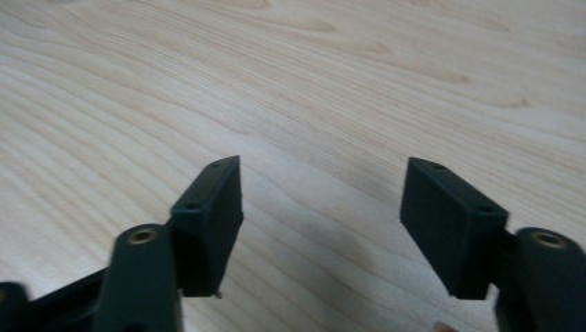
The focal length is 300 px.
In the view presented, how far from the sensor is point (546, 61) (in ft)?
0.58

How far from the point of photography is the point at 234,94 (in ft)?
0.53

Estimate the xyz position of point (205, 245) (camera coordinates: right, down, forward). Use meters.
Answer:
(-0.020, 0.018, 0.069)

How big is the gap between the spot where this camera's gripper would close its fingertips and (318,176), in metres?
0.03

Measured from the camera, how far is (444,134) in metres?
0.15

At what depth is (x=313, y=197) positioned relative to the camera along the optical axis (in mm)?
134

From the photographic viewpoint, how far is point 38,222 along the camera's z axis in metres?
0.13

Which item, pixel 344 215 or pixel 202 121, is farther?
pixel 202 121

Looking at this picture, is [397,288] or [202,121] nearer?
[397,288]

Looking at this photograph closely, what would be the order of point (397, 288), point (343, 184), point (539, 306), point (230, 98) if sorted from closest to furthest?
1. point (539, 306)
2. point (397, 288)
3. point (343, 184)
4. point (230, 98)

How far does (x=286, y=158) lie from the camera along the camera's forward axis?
0.14 meters

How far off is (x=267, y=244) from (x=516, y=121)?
0.467ft

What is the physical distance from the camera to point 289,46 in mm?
181

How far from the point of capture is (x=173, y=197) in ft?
0.44

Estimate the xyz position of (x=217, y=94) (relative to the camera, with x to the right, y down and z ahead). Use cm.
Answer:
(-4.0, -3.8, 16.2)

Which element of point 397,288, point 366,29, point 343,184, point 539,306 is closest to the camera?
point 539,306

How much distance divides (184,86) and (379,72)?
110 mm

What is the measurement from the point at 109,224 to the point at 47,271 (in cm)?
2.7

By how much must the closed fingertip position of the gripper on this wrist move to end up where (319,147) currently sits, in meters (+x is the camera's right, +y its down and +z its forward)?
(0.005, -0.015, 0.034)

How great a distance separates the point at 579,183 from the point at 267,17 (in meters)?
0.19

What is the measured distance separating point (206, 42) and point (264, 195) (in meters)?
0.11

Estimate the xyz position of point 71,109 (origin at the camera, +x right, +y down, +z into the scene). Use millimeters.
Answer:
(-116, -29, 156)

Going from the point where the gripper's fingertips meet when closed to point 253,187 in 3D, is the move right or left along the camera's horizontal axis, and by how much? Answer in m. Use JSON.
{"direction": "left", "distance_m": 0.026}

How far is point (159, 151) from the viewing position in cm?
14.5

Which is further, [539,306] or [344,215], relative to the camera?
[344,215]

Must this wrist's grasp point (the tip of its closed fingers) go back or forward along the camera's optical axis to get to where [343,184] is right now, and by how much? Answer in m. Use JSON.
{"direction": "forward", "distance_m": 0.024}

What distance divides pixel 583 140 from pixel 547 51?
0.213ft
